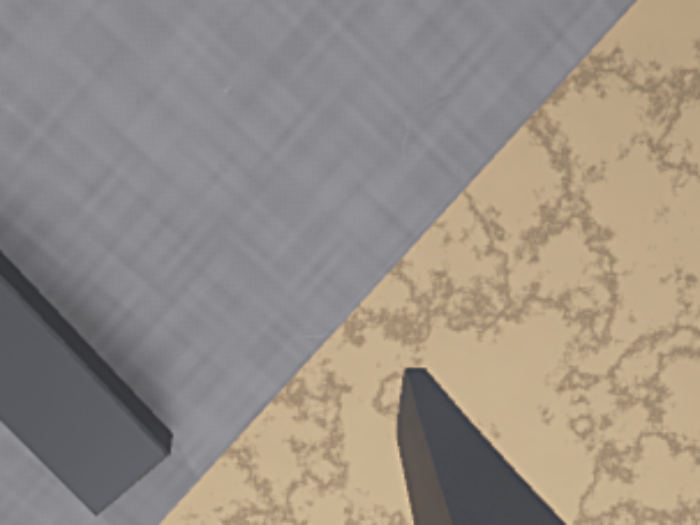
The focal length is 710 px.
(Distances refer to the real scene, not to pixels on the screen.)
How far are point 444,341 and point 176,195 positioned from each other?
99.2 cm

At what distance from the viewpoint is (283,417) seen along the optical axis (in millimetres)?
1147

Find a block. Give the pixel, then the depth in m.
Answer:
(28, 366), 0.205 m

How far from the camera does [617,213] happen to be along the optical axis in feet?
3.997

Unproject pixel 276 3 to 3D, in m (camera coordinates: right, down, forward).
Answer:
(-0.024, -0.081, 0.228)

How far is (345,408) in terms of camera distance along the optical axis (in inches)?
45.91

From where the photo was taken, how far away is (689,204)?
1241 mm

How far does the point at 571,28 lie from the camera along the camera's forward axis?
0.249m

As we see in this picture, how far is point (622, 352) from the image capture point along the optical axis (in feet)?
4.105

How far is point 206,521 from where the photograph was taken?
1.141m

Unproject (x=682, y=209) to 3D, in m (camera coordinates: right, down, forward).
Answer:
(0.537, -0.083, 1.240)

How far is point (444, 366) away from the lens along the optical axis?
1.192m
